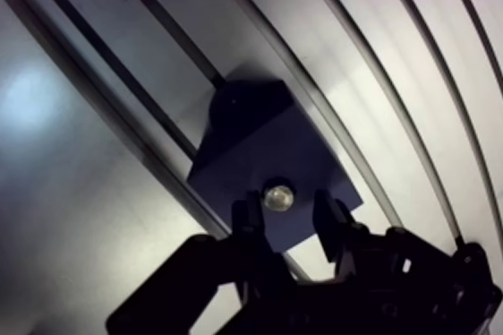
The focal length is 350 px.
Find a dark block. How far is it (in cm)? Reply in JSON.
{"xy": [263, 144], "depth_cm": 17.8}
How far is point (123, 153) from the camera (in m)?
0.250
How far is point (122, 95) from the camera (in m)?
0.245
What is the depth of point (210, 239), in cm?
12.9
